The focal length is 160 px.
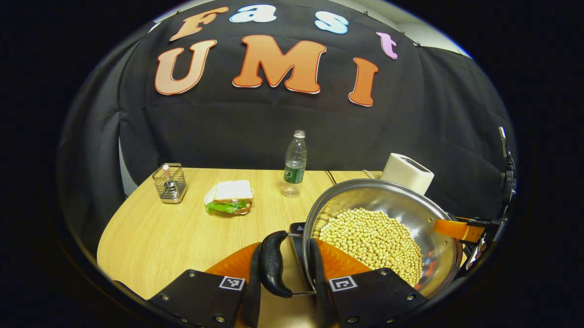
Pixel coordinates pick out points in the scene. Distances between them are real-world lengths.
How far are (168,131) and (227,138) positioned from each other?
12.29 inches

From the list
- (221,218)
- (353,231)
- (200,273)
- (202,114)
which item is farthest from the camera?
(202,114)

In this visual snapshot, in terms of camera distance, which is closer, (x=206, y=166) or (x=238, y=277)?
(x=238, y=277)

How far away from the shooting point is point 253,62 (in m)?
0.46

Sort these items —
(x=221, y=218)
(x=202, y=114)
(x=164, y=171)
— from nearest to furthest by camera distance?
(x=164, y=171) → (x=221, y=218) → (x=202, y=114)

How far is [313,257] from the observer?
0.11 meters

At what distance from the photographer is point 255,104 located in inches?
21.63

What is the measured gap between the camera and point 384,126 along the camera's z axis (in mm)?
636

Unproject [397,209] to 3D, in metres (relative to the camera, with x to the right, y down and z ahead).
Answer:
(0.216, 0.101, 0.246)

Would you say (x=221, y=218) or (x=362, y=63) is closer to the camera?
(x=221, y=218)

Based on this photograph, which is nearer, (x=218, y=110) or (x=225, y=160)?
(x=218, y=110)

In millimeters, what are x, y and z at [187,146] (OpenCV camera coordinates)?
(-477, -95, 581)

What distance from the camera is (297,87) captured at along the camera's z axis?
0.54 metres

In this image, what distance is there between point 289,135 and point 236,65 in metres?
0.40

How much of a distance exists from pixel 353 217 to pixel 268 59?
63.7 cm

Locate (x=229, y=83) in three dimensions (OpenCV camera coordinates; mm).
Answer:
(-238, -358, 486)

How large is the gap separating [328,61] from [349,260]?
69.4 cm

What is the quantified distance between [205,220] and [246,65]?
0.61m

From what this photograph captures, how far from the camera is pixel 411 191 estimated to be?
0.24 meters

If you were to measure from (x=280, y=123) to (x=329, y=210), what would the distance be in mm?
474

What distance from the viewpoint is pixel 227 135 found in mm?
591

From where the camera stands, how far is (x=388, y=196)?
0.25 metres

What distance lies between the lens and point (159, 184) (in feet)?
1.01
